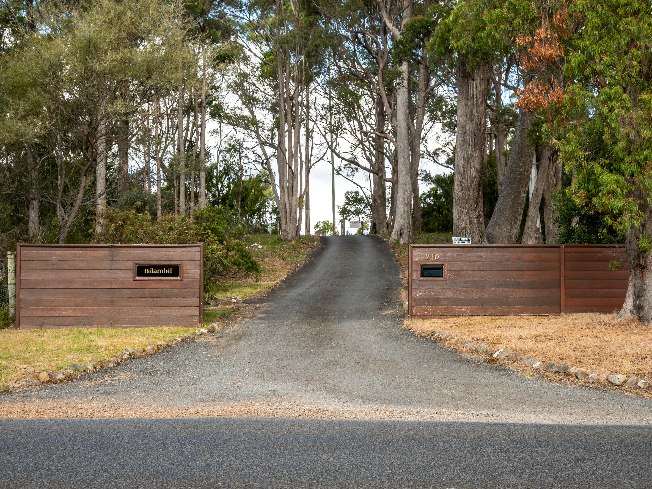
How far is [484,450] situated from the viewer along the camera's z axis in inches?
160

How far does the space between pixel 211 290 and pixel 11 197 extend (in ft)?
23.8

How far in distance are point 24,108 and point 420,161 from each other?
2620 cm

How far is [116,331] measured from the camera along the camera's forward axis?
34.8 ft

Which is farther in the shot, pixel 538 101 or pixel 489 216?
pixel 489 216

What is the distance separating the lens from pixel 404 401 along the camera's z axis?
6.04 m

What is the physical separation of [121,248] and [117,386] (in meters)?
4.98

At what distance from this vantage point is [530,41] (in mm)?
11064

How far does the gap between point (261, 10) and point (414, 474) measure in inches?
1188

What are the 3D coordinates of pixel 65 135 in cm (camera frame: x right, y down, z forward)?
(-720, -301, 1517)

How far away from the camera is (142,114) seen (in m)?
15.3

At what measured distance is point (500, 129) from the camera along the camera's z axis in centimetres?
2652

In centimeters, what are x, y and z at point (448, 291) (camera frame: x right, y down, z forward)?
(265, 101, 1187)

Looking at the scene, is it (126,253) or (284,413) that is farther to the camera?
(126,253)

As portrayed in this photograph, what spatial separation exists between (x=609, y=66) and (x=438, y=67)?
32.7ft

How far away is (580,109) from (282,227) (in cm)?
2238

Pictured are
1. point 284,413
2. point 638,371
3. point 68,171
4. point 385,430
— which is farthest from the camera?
point 68,171

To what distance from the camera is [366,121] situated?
34771 millimetres

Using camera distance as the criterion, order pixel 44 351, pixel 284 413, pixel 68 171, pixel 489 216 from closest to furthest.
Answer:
pixel 284 413, pixel 44 351, pixel 68 171, pixel 489 216

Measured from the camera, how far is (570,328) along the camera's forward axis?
979cm

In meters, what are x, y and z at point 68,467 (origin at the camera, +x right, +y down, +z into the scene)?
(-1.74, 1.51, 3.71)

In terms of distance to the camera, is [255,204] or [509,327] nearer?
[509,327]

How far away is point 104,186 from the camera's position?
17.4 metres
